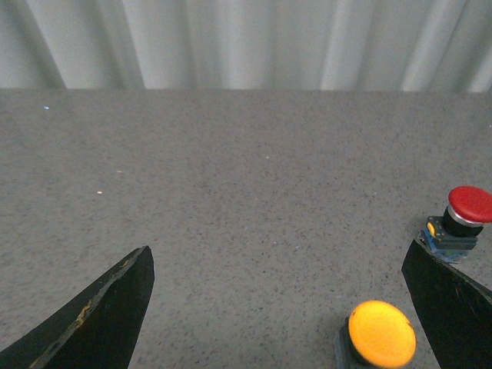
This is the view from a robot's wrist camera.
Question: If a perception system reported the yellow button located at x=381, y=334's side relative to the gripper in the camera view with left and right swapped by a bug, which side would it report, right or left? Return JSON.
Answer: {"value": "left"}

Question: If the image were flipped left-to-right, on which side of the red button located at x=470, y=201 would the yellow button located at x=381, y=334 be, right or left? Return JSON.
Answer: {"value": "right"}

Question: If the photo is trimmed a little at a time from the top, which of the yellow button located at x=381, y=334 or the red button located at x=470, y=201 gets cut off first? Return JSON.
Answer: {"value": "the red button"}

